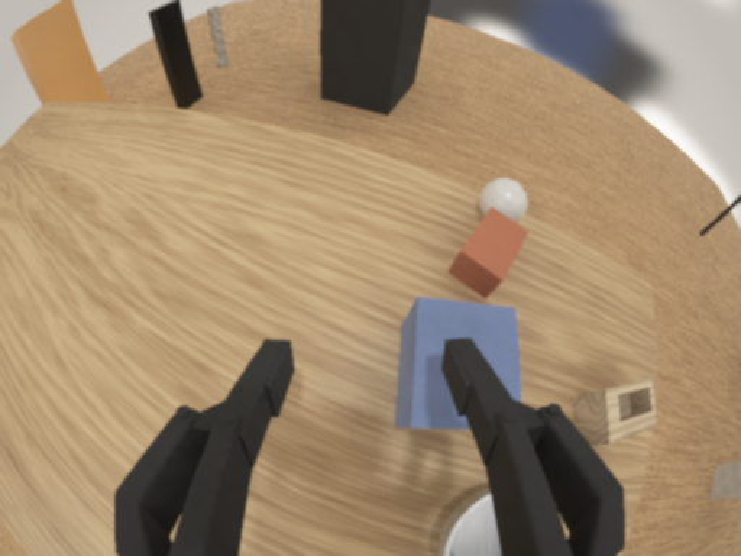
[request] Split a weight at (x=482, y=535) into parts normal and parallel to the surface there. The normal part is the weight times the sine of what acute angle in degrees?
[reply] 90
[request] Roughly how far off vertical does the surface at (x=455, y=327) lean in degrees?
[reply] 90
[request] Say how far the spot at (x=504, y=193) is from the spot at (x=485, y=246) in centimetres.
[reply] 6
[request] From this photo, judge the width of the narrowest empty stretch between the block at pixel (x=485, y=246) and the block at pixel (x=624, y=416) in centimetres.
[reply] 11
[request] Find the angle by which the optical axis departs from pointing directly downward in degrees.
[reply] 28
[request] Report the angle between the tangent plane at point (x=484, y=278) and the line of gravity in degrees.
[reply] 1
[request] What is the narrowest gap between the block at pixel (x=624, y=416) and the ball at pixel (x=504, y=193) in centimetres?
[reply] 15
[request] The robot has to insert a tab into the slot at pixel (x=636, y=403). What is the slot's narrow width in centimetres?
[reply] 2
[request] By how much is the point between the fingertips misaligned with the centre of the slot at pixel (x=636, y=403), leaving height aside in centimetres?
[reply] 21
